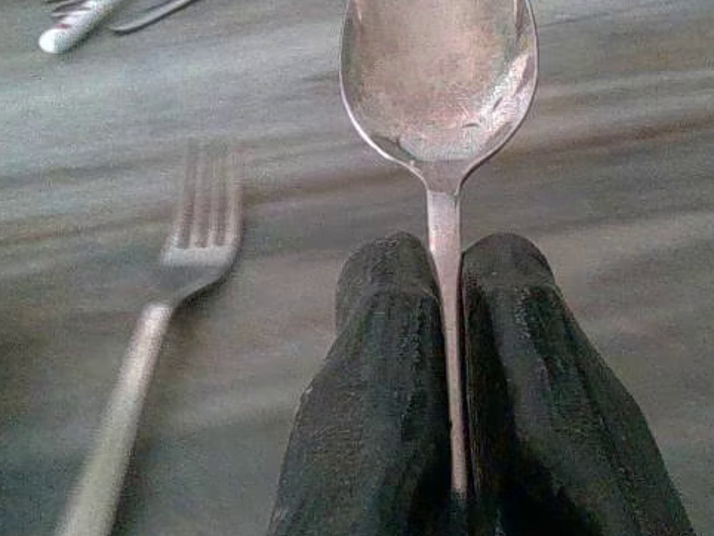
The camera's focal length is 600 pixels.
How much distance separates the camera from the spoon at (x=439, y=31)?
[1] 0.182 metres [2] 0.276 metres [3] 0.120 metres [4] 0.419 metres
[3]
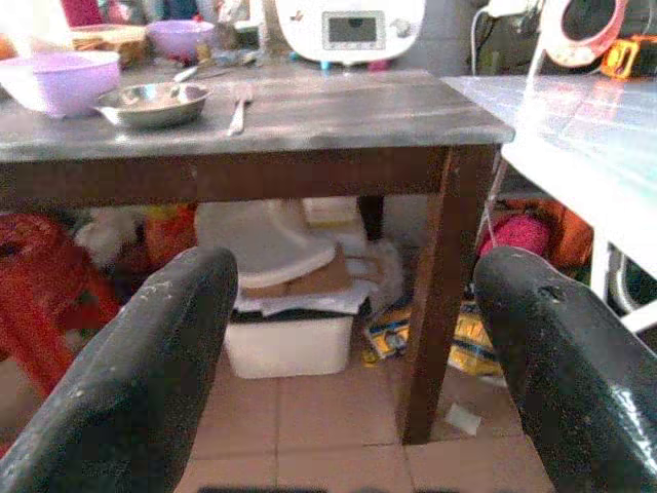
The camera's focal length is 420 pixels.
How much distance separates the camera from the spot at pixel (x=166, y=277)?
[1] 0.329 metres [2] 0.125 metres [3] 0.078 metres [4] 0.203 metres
[3]
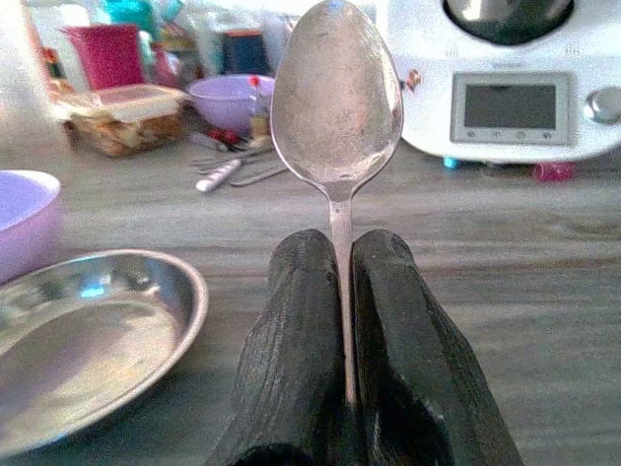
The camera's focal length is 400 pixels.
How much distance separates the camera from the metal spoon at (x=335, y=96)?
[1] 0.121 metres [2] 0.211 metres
[1]
